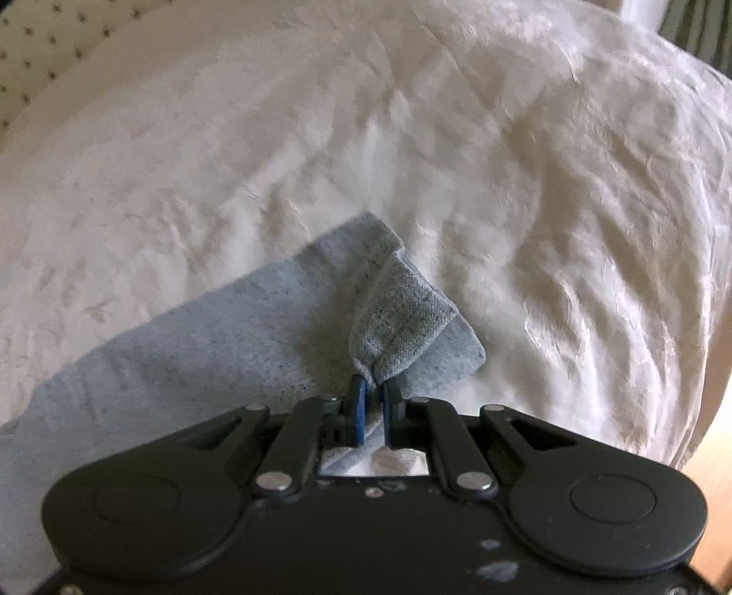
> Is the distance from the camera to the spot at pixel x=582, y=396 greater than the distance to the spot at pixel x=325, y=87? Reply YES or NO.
NO
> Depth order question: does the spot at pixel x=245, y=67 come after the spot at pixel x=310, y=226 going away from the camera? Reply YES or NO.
YES
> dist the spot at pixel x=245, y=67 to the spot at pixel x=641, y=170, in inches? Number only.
19.7
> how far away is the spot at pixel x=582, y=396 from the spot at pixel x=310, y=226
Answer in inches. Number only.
9.5
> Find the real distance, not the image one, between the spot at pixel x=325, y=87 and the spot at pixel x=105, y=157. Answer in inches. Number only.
14.0
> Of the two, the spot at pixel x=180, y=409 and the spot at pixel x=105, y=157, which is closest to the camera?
spot at pixel x=180, y=409
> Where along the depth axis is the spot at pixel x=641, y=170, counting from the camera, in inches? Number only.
8.2
